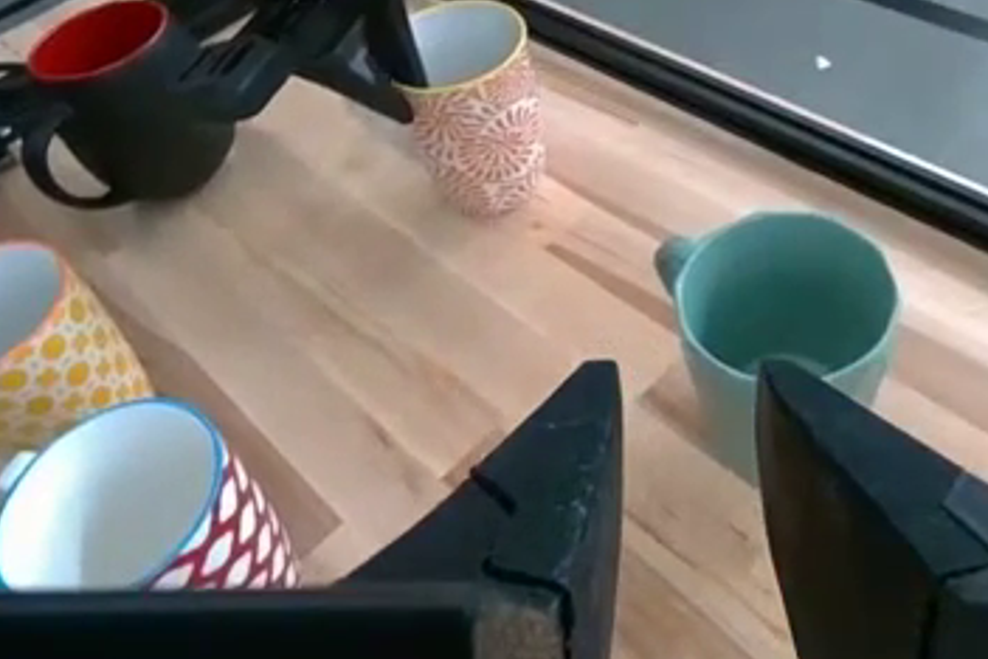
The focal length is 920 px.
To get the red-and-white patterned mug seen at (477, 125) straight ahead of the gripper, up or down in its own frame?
Down.
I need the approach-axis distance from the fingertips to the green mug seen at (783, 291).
Around 28.5 centimeters.
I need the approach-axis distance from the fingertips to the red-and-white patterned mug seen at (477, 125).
Around 38.5 centimeters.
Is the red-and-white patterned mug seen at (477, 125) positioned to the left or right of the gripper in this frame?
Left.
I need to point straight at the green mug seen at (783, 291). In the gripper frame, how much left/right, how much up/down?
Right: 6.6 centimeters / down: 11.1 centimeters.
